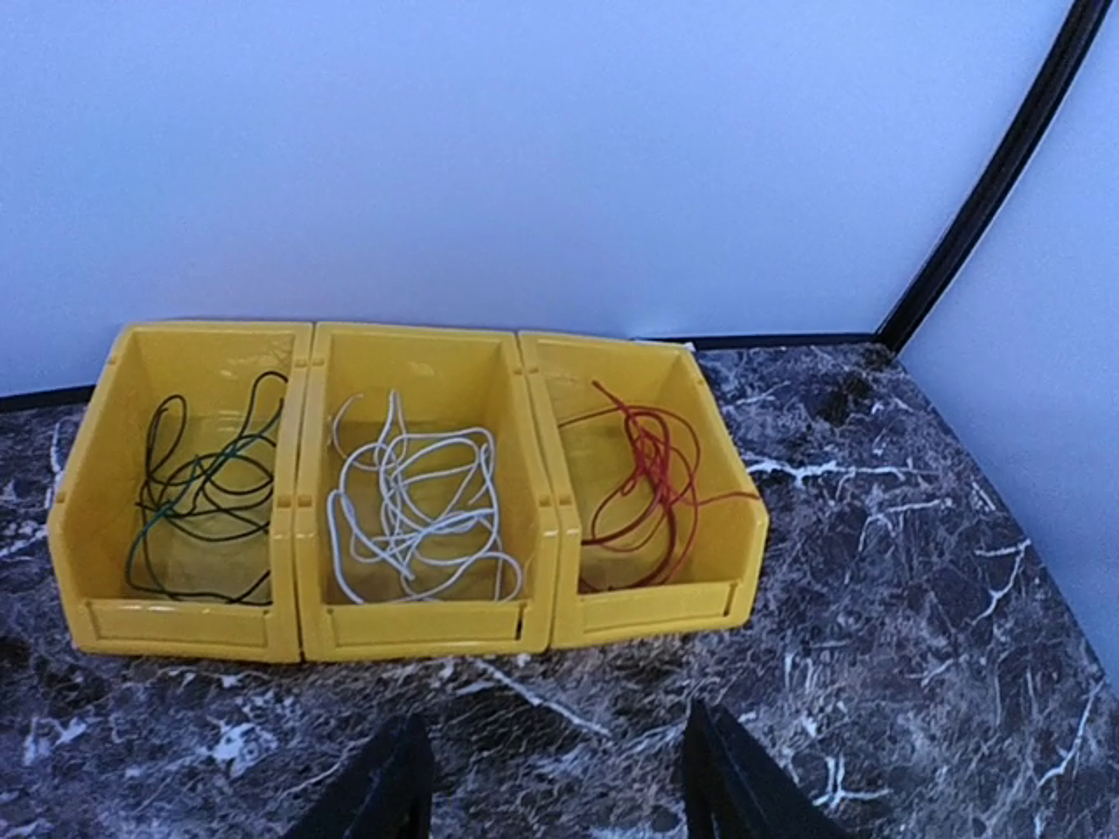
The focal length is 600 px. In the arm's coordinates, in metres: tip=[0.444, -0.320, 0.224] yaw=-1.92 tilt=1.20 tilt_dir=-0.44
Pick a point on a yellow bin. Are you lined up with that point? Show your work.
Yellow bin: pixel (203, 362)
Where the gripper would land if lowered straight down: (454, 831)
Gap right in the image ≈ -0.178 m
Gap up in the image ≈ 0.219 m
Image right, in the arm's axes = (cos(yaw), sin(yaw)) = (cos(-1.92), sin(-1.92)) = (-0.342, -0.940)
Image up, in the arm's axes = (-sin(yaw), cos(yaw)) = (0.940, -0.342)
Move = gap right × image right + gap up × image up = -0.178 × (-0.342, -0.940) + 0.219 × (0.940, -0.342) = (0.267, 0.092) m
Goal = tip + move = (0.444, -0.320) + (0.267, 0.092) = (0.711, -0.228) m
Length of the move = √(0.267² + 0.092²) = 0.282 m
Lined up (within 0.02 m)? 0.282 ≥ 0.02, so no
